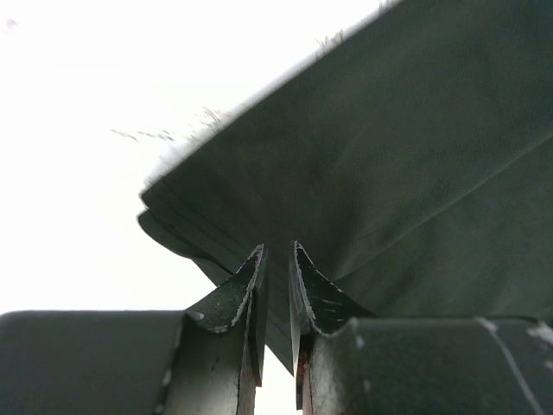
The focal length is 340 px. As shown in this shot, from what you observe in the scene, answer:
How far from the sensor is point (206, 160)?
170 millimetres

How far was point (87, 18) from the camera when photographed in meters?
0.144

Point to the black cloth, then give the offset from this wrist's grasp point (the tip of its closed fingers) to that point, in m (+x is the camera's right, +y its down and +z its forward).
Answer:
[415,156], offset (0.075, -0.047, 0.036)

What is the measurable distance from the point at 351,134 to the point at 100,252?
0.496ft

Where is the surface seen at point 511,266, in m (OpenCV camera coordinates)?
(0.154, 0.039, 0.224)

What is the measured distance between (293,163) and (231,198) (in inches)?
1.49

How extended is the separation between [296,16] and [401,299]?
178mm

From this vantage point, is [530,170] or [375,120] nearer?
[375,120]

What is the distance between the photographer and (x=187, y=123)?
165 millimetres

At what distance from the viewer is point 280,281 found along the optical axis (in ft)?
0.676

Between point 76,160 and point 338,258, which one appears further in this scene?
point 338,258

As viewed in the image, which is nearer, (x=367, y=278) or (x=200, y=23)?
(x=200, y=23)

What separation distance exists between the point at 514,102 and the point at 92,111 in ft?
0.705

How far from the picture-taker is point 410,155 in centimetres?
18.5

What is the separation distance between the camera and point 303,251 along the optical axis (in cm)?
13.2

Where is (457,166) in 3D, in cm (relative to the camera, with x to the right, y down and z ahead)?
(10.0, -2.4, 19.0)

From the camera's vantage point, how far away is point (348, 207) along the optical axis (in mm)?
193

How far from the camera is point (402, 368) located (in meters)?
0.030
